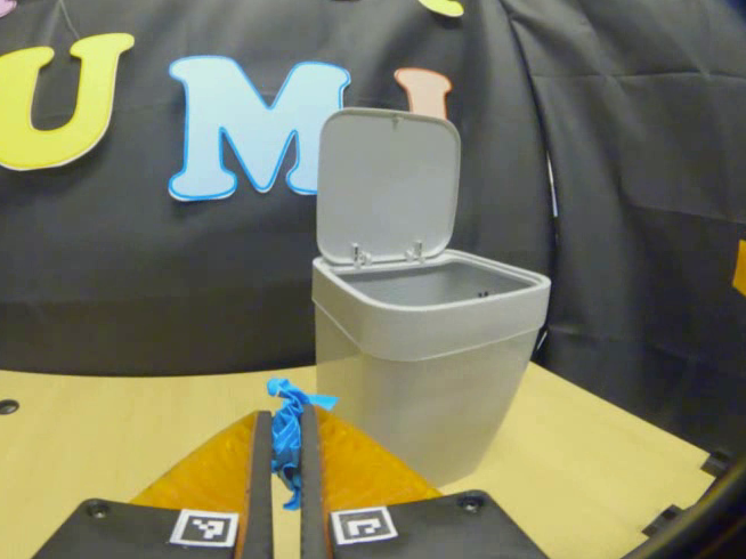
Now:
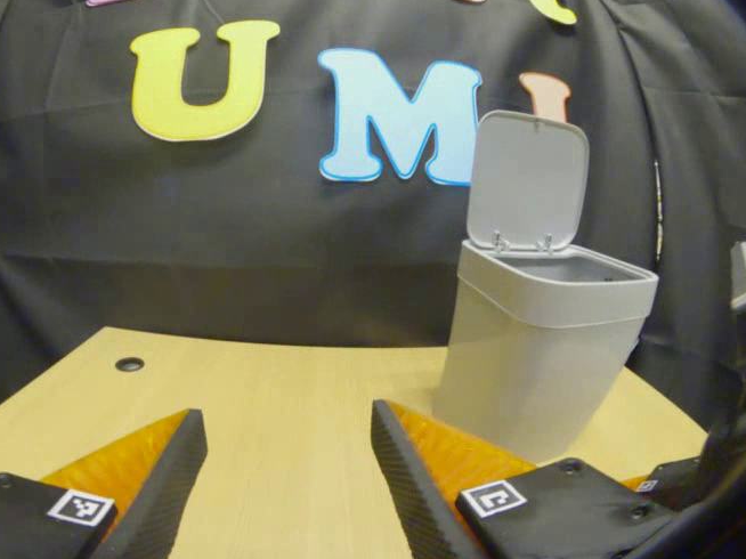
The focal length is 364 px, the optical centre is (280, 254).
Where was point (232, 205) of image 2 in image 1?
[83, 234]
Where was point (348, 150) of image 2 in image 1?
[199, 165]
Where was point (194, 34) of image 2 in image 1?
[49, 53]
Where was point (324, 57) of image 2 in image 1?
[176, 67]
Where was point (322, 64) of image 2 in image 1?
[173, 75]
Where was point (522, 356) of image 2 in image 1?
[391, 389]
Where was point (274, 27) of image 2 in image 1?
[128, 40]
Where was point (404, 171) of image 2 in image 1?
[262, 184]
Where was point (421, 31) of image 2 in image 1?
[287, 32]
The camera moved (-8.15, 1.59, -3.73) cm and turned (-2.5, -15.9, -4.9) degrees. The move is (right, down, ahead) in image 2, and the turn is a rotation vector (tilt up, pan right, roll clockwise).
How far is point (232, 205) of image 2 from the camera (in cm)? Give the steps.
Same point in image 1: (83, 234)
Lens distortion: too large to triangulate
Depth by eye ≈ 71.6 cm
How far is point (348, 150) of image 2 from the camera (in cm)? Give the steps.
Same point in image 1: (199, 165)
Lens distortion: too large to triangulate
Depth by eye ≈ 66.6 cm
